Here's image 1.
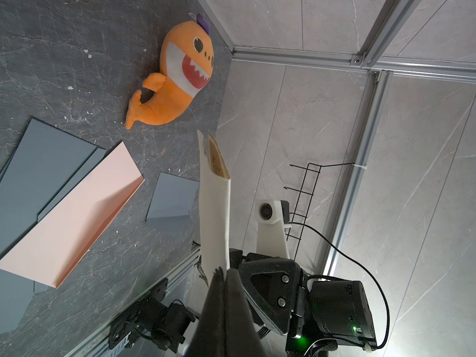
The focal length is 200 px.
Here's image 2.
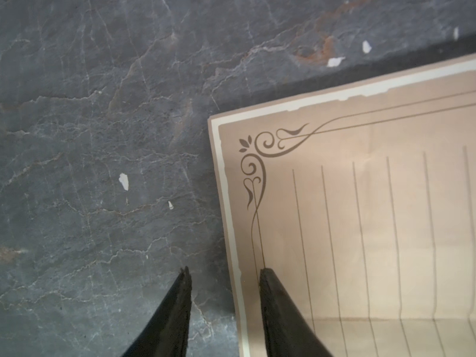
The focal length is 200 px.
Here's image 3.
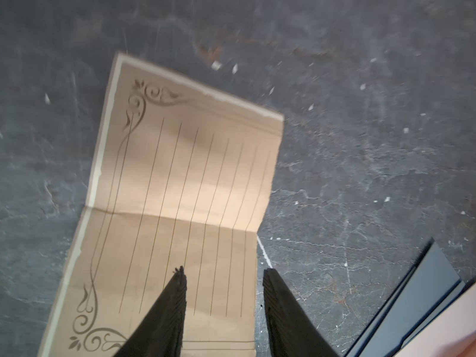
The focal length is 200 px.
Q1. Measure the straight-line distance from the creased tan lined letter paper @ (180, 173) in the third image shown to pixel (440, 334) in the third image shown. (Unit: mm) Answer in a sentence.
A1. distance from the creased tan lined letter paper @ (180, 173) in the third image shown to pixel (440, 334) in the third image shown is roughly 400 mm

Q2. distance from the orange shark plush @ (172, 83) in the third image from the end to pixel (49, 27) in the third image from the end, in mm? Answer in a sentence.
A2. The Euclidean distance from the orange shark plush @ (172, 83) in the third image from the end to pixel (49, 27) in the third image from the end measures 180 mm.

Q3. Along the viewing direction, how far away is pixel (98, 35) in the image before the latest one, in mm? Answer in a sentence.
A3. From where the picture was taken, pixel (98, 35) in the image before the latest one is about 115 mm away.

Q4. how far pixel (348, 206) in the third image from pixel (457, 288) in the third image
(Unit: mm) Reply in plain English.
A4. Straight-line distance, pixel (348, 206) in the third image to pixel (457, 288) in the third image: 235 mm.

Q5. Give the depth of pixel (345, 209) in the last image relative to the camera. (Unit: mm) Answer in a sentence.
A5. Pixel (345, 209) in the last image has a depth from the camera of 205 mm.

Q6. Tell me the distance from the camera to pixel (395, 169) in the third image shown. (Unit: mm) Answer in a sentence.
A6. In camera coordinates, pixel (395, 169) in the third image shown has a depth of 219 mm.

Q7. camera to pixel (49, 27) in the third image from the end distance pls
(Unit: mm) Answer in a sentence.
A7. Along the camera's viewing axis, pixel (49, 27) in the third image from the end is 215 mm out.

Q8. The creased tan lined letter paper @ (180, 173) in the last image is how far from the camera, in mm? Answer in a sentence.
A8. In camera coordinates, the creased tan lined letter paper @ (180, 173) in the last image has a depth of 143 mm.

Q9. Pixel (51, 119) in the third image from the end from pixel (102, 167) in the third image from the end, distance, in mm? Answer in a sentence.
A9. Taking depth into account, pixel (51, 119) in the third image from the end and pixel (102, 167) in the third image from the end are 102 mm apart.

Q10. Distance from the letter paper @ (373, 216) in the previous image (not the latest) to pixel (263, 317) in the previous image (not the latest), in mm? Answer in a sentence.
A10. The real-world distance between pixel (263, 317) in the previous image (not the latest) and the letter paper @ (373, 216) in the previous image (not the latest) is approximately 64 mm.

